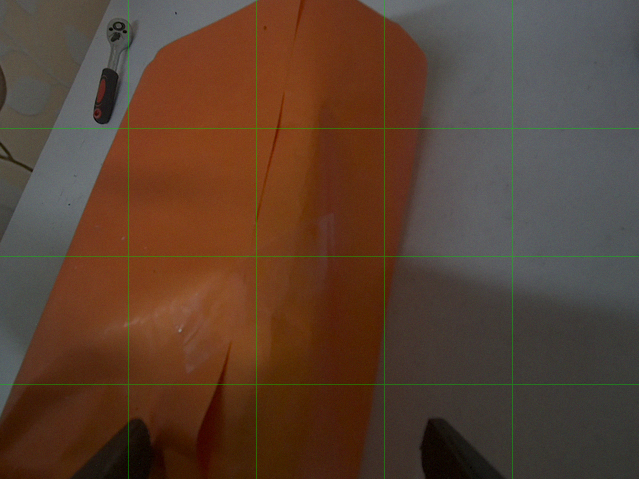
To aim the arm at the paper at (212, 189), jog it 0.025 metres left and 0.051 metres up.
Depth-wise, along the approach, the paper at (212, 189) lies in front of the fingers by 0.053 metres.
